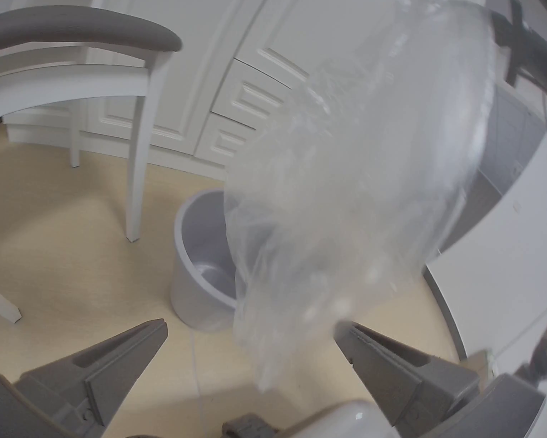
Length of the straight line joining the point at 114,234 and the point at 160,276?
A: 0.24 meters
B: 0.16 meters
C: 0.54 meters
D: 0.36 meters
B: 0.16 meters
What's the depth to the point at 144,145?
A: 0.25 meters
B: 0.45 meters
A: 0.25 meters
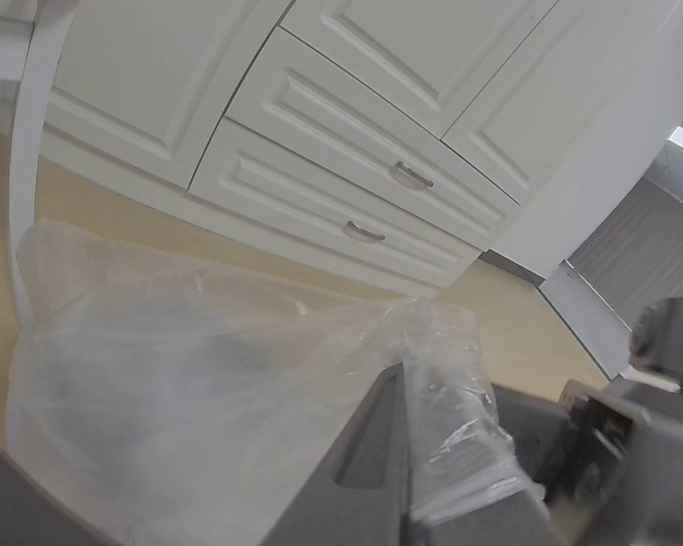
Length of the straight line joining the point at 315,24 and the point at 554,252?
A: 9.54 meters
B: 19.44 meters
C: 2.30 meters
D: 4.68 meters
C: 2.30 meters
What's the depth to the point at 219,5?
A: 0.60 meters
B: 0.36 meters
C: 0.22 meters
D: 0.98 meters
B: 0.36 meters
